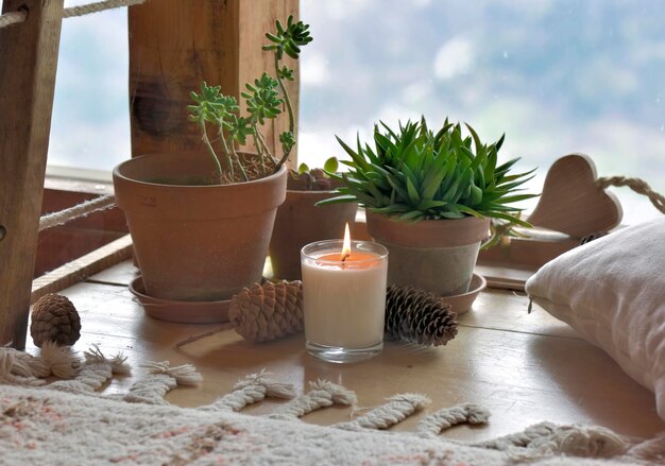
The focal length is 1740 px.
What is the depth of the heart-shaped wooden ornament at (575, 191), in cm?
176.6
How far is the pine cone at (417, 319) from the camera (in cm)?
156.3
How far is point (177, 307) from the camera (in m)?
1.63
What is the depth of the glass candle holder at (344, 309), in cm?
153.0
